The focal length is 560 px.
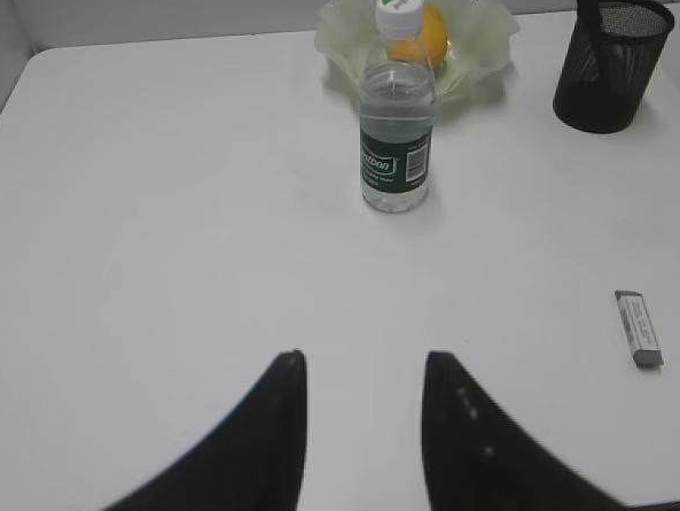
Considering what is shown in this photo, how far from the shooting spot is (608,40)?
0.476 m

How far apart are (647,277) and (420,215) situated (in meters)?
0.180

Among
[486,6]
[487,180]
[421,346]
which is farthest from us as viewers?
[486,6]

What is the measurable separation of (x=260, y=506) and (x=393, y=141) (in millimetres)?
370

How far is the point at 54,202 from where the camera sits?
505 millimetres

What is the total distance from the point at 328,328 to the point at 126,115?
33.9 centimetres

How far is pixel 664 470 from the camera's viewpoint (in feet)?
1.109

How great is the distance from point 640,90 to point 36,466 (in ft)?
1.844

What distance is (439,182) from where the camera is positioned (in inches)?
19.90

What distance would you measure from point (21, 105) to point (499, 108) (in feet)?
1.638

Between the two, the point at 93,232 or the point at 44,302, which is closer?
the point at 44,302

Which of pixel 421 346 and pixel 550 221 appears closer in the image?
pixel 421 346

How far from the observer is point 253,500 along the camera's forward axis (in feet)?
0.231

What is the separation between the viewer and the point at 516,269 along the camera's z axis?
1.438 feet

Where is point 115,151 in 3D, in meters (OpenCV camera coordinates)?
(-0.216, -0.101, 0.549)

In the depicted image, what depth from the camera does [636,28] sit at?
52.1 centimetres

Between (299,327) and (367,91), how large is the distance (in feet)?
0.586

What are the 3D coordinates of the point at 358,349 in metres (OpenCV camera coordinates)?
(0.013, 0.066, 0.397)

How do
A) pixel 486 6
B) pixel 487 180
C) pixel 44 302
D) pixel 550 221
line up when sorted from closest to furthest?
pixel 44 302 < pixel 550 221 < pixel 487 180 < pixel 486 6

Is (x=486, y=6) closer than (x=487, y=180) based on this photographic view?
No

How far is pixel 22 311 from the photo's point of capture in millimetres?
429

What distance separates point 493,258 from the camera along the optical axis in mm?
446

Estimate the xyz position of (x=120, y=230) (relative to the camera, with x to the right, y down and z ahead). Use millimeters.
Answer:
(-184, -21, 480)
